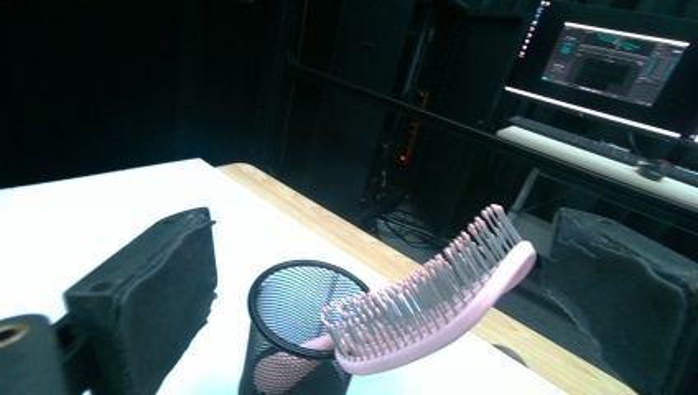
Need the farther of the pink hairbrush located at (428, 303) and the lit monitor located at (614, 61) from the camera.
That would be the lit monitor.
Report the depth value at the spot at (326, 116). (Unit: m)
Roughly 1.543 meters.
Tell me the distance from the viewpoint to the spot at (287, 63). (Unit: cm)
It's 138.9 centimeters away.
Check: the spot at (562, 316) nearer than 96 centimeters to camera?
no
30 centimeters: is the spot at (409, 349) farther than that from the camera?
no
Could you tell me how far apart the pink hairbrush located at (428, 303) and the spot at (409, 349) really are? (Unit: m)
The distance is about 0.021 meters.
